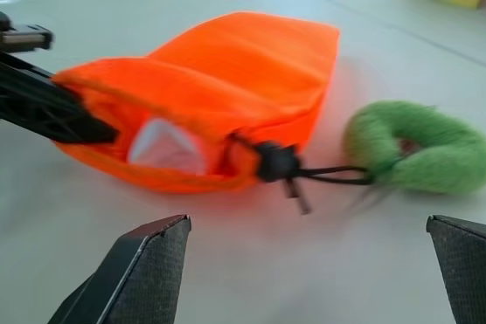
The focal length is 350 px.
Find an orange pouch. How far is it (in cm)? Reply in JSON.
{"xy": [247, 73], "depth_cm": 19.8}
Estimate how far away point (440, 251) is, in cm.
9.5
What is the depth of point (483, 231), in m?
0.078
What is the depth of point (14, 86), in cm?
15.5
